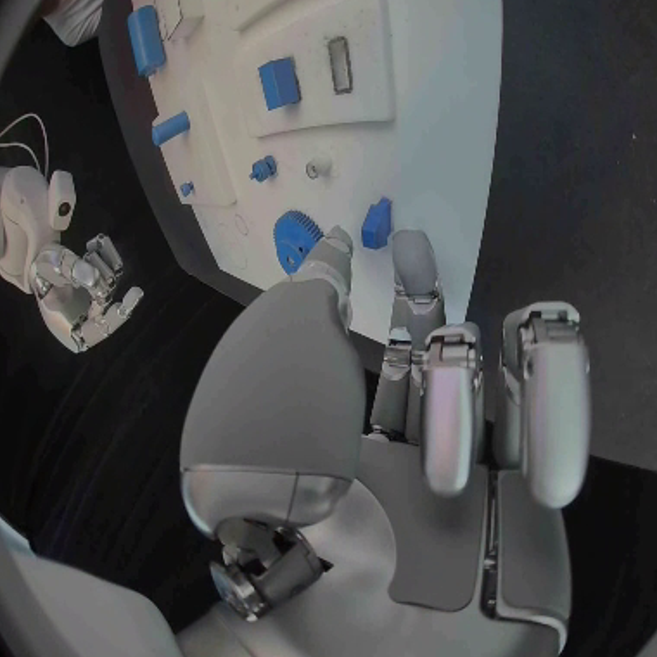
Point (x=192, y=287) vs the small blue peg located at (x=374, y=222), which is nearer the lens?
The small blue peg located at (x=374, y=222).
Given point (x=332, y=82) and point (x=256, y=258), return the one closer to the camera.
Point (x=332, y=82).
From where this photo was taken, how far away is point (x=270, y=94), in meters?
0.11 metres.
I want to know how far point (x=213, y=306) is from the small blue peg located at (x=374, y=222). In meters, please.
1.07 metres.
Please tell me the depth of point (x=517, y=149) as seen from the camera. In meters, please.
0.07 metres.
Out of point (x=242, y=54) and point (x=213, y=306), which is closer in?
Point (x=242, y=54).
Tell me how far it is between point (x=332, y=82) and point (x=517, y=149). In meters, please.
0.10 metres.
